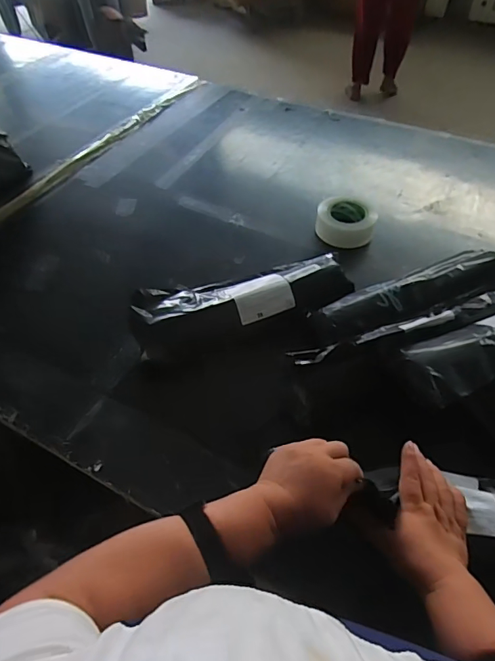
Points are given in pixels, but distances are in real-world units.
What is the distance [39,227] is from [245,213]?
467mm

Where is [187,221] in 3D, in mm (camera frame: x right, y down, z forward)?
(-137, -248, 1001)

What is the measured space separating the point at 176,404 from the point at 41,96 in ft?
4.12

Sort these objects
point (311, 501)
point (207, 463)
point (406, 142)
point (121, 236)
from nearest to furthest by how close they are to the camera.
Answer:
point (311, 501), point (207, 463), point (121, 236), point (406, 142)

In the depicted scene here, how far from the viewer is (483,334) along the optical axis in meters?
0.65

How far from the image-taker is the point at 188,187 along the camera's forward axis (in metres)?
1.08

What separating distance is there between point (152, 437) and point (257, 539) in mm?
327

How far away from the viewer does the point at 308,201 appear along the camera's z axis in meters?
1.05

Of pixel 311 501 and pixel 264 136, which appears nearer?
pixel 311 501

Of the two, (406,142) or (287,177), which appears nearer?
(287,177)

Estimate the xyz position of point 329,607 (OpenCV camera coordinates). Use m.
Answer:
(0.097, 0.326, 0.516)

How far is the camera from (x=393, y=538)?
46.9 centimetres

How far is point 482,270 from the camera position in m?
0.77

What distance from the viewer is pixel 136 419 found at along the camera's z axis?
69.8cm

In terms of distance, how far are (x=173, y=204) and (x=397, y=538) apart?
0.84 m

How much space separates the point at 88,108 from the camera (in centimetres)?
147.4

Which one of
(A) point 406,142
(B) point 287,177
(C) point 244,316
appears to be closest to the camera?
(C) point 244,316

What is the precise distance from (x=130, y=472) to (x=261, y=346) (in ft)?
0.98

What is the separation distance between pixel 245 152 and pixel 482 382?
0.83 m

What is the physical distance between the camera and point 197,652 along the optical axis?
0.22 metres

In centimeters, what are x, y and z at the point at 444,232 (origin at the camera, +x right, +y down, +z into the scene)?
(43.6, -21.6, 96.9)

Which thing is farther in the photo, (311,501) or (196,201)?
(196,201)

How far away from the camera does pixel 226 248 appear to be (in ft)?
3.05
